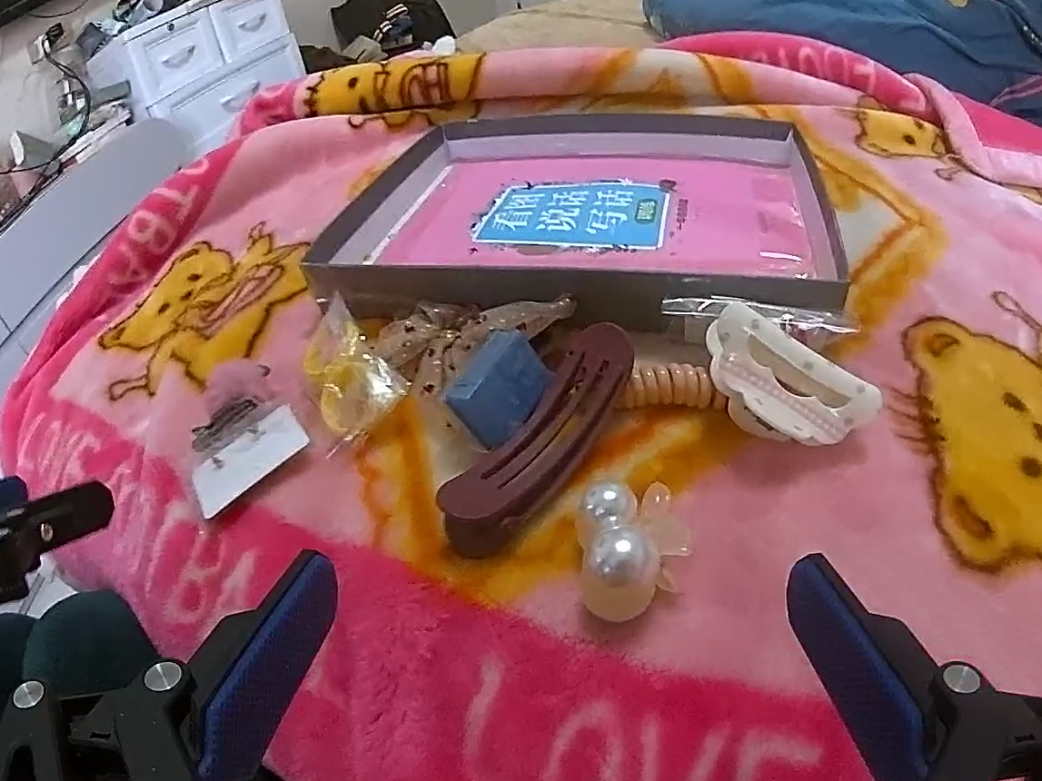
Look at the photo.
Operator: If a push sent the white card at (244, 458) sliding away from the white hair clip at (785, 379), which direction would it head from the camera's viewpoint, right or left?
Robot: Left
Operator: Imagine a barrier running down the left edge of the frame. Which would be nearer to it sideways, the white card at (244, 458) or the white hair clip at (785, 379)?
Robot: The white card
